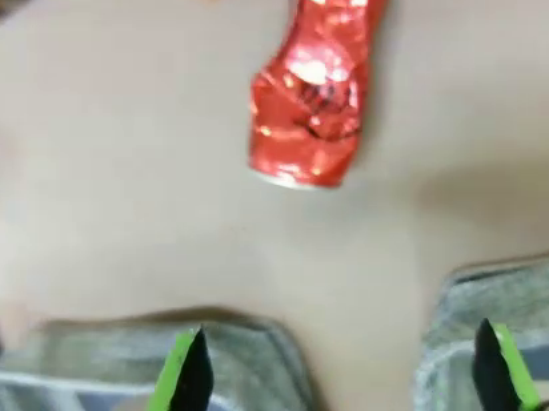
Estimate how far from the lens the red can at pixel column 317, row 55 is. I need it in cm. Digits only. 21.2
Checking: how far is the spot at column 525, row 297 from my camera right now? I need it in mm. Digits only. 210
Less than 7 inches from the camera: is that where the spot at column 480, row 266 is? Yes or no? no
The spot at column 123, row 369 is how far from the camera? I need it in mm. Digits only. 298
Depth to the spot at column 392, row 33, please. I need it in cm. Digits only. 23.7
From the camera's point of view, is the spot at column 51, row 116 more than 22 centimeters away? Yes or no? yes
